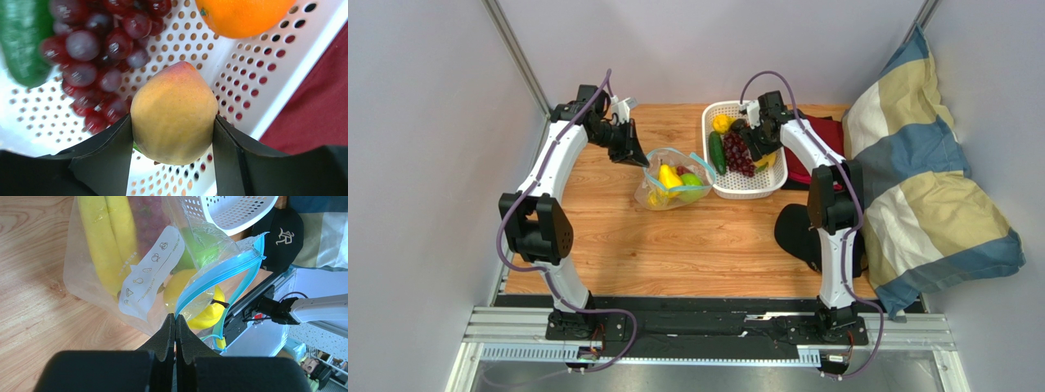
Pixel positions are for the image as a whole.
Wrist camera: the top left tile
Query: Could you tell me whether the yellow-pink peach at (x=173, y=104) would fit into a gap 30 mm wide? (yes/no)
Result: no
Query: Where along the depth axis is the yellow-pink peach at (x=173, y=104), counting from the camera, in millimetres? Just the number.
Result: 118
